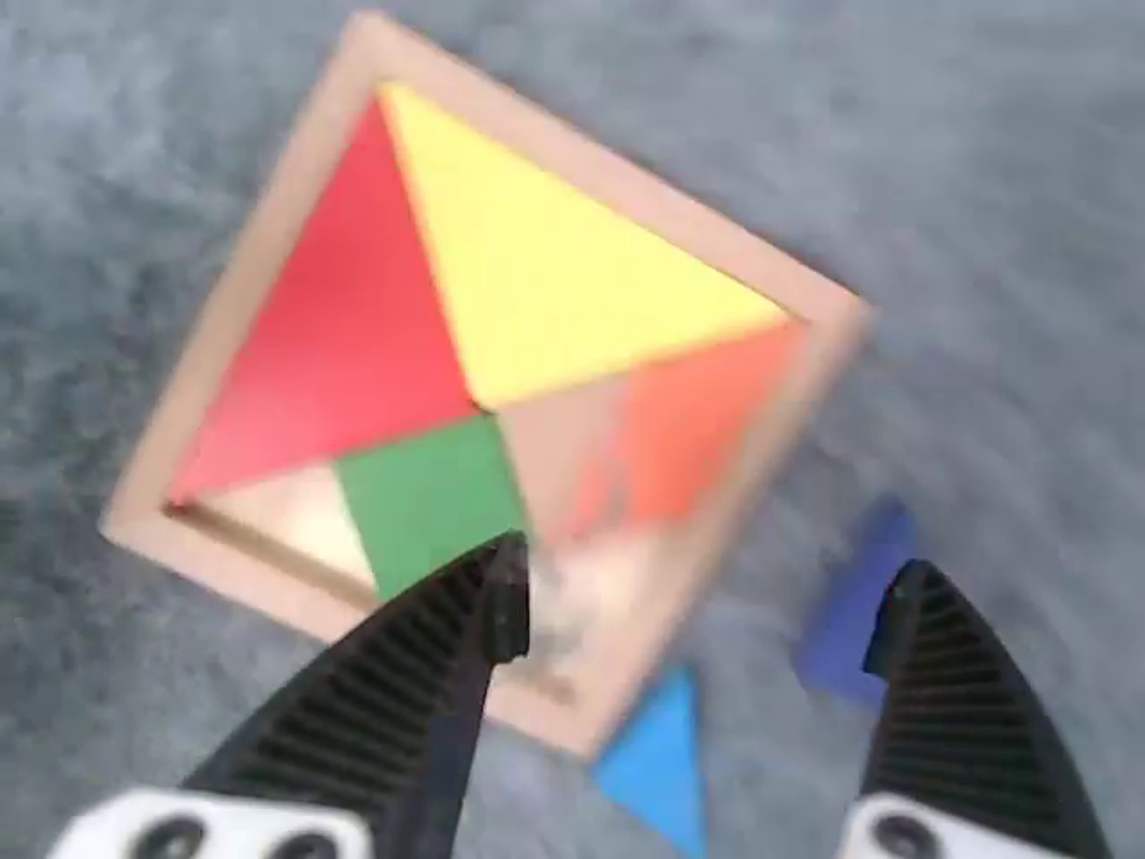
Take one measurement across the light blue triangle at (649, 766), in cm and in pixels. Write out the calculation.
Real span ≈ 2.6 cm
Edge pixels: (592, 771), (696, 763)
Span in the image = √((696 - 592)² + (771 - 763)²) = 104 px
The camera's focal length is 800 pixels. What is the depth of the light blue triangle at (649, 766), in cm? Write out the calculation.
Distance = focal length · real span / span in the image = 800 · 2.6 / 104 = 20.0 cm
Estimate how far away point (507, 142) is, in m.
0.166
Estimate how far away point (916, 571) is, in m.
0.116
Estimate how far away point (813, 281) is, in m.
0.173
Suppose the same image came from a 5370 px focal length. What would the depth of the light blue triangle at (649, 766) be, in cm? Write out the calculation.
Distance = focal length · real span / span in the image = 5370 · 2.6 / 104 = 134.2 cm
